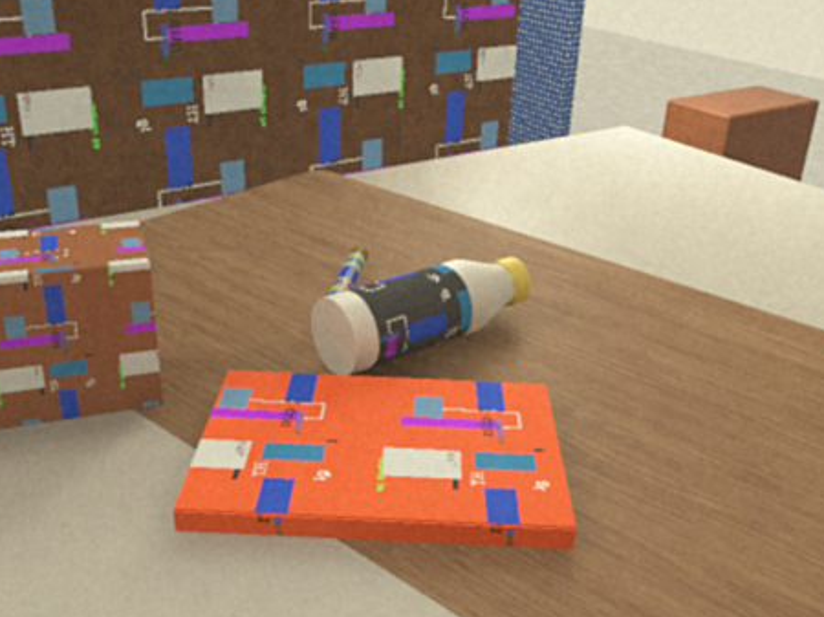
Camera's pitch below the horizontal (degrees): 26
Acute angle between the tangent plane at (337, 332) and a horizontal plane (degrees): 90
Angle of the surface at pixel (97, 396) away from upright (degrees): 0
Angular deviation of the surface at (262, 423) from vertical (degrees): 90
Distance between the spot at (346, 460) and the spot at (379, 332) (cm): 10
